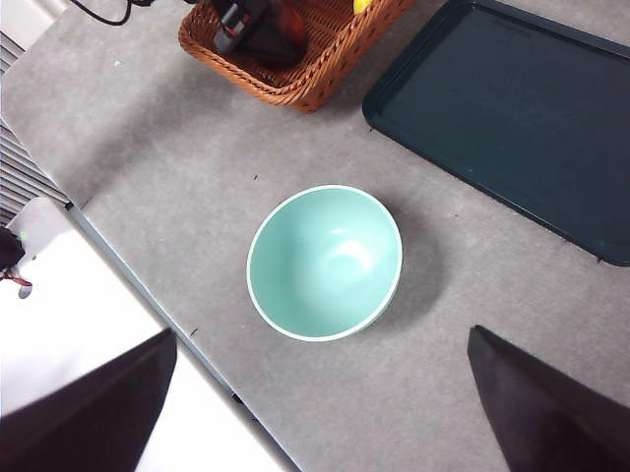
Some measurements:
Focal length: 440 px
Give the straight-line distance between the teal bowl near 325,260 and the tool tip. I estimate 25.5 centimetres.
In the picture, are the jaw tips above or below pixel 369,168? In the picture, the jaw tips are below pixel 369,168.
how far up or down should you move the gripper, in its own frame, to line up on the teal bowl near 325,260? Move 8.5 centimetres down.
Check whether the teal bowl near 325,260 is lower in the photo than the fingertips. No.
